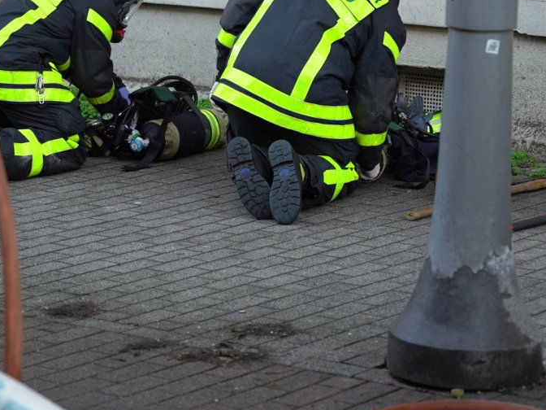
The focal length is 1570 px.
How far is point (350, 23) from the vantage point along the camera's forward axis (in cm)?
777

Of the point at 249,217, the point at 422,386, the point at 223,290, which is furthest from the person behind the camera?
the point at 249,217

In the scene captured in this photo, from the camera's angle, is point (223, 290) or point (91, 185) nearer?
point (223, 290)

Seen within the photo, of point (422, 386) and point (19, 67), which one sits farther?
point (19, 67)

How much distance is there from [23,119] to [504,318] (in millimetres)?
4235

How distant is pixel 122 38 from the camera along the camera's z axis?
9.40 m

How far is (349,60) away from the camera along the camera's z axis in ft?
25.8

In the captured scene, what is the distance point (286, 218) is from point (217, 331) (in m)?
1.79

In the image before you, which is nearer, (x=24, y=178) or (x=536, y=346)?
(x=536, y=346)

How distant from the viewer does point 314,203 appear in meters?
7.82

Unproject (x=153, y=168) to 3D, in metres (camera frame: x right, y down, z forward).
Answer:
(-0.67, -0.20, 8.84)

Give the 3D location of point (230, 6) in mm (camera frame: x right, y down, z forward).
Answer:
(-224, -1042, 8220)

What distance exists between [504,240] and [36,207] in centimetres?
336

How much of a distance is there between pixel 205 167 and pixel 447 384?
3987 mm

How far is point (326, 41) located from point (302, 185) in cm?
72

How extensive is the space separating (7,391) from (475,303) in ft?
7.48

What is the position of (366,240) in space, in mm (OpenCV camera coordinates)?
(427, 162, 7219)

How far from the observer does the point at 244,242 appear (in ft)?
23.6

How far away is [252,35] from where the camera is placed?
7889 mm

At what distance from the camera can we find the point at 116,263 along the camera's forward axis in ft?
22.2

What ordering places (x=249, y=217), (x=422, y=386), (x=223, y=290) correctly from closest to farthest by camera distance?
(x=422, y=386) < (x=223, y=290) < (x=249, y=217)

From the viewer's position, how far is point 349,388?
16.8 feet

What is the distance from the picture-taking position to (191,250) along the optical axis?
7036 mm
